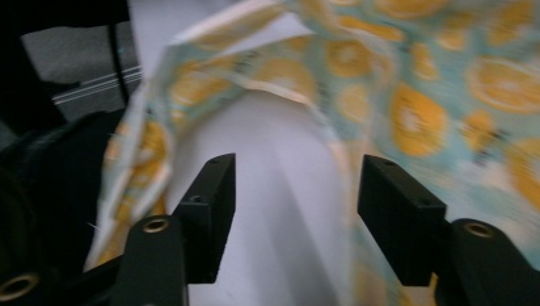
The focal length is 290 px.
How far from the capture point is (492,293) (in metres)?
0.051

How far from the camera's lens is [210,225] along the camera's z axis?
71mm

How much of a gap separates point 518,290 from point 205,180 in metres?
0.072

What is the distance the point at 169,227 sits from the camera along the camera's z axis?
66 mm

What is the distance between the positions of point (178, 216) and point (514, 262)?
7.4 cm

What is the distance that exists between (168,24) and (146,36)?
23 mm

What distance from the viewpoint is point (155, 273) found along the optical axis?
0.055m

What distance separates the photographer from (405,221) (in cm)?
7.2

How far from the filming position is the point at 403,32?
0.193 metres

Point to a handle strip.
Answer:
[344,154]

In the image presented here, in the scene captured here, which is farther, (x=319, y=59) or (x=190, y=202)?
(x=319, y=59)

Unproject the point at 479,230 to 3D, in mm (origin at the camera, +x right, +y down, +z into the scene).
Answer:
(49, 18, 67)

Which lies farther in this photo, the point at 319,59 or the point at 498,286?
the point at 319,59

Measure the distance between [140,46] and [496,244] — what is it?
268 millimetres

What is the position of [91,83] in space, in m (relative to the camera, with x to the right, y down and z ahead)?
(-0.621, -0.241, 0.983)

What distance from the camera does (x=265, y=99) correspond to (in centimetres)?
19.7

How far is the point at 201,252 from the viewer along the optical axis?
0.073 metres

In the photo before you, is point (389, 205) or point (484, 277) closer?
point (484, 277)
